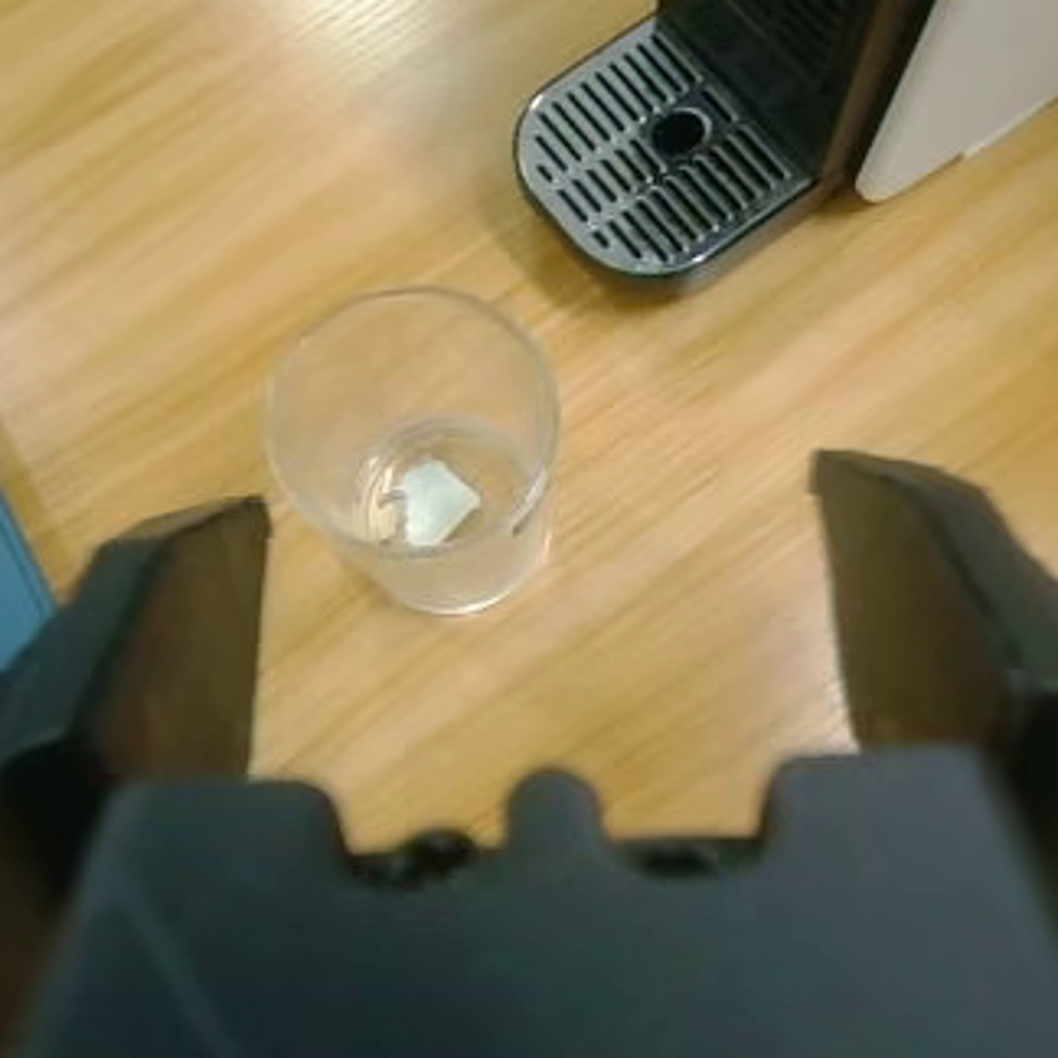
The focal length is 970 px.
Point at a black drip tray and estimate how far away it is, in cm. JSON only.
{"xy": [644, 155], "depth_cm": 31.5}
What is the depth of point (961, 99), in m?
0.293
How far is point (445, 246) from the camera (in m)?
0.336
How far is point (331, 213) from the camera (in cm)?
34.1
